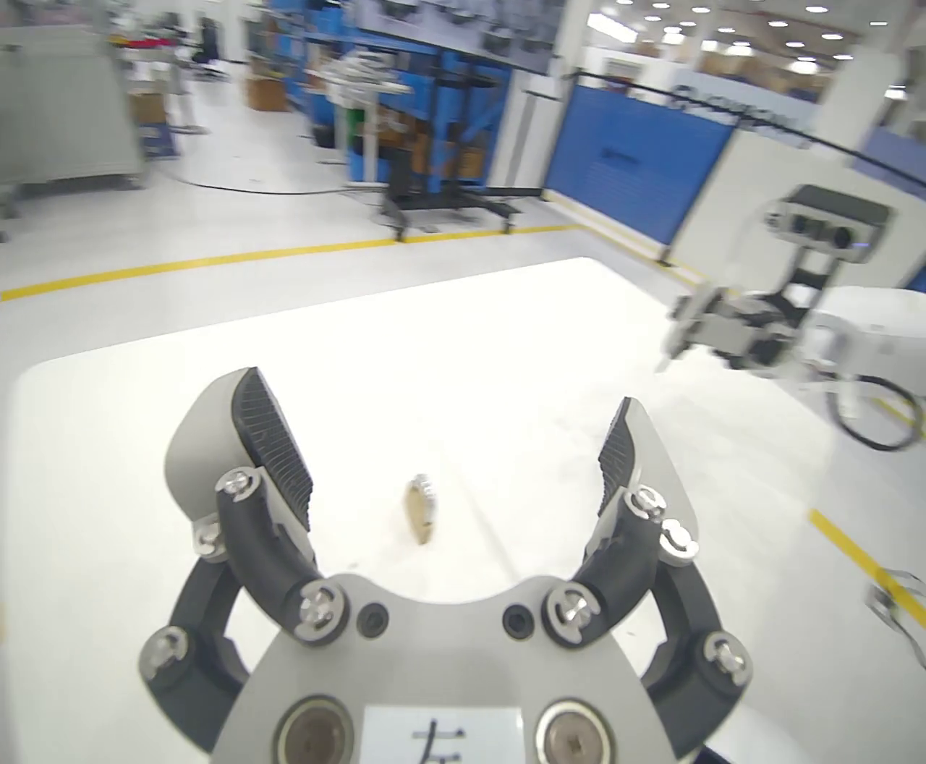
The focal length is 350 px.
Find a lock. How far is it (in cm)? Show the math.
Pixel: (421, 508)
Opposite edges: (413, 478), (429, 541)
Apparent size = sqrt((429 - 413)^2 + (541 - 478)^2) = 65 px
Actual size ≈ 5.4 cm
Depth = focal length * actual size / apparent size = 350 * 5.4 / 65 = 29.1 cm
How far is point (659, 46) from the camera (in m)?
3.299
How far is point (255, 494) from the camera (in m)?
0.077
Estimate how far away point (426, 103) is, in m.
2.570
